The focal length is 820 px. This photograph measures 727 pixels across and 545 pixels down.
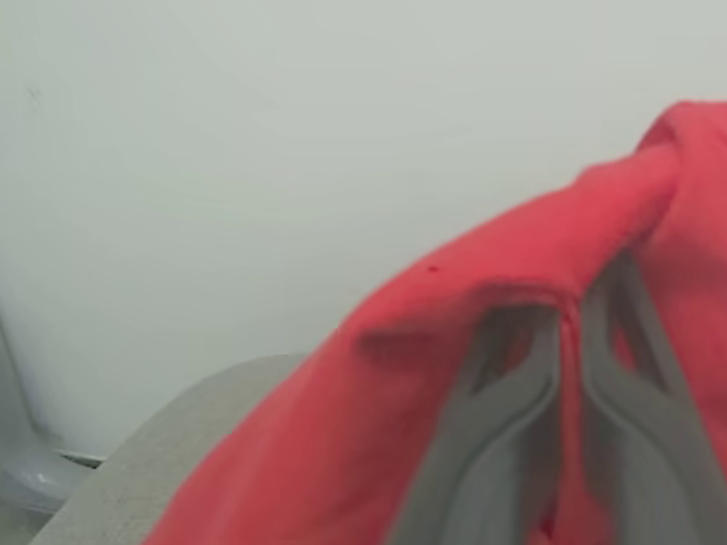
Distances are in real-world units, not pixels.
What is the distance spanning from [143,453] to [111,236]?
1.043 feet

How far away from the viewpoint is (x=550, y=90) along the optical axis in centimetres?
52.5

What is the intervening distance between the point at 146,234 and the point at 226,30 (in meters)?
0.20

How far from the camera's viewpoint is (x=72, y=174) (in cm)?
72.9

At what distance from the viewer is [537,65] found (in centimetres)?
52.1

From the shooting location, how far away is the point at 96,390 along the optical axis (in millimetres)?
848

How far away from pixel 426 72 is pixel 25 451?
57.9 centimetres

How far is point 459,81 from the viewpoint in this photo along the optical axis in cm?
55.0

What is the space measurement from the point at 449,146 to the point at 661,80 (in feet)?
0.52

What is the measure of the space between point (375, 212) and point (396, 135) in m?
0.07

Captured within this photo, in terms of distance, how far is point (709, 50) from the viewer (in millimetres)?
468

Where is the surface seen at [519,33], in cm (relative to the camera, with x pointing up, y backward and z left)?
(15.7, -51.6, -9.8)

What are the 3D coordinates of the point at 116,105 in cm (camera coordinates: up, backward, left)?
(12.9, -67.8, 18.1)

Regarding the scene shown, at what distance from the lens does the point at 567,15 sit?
497mm

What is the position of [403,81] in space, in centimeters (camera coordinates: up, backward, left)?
(13.2, -56.7, -2.6)

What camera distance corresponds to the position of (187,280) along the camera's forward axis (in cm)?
73.6

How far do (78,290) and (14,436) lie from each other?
0.607ft

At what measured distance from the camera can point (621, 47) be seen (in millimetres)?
491
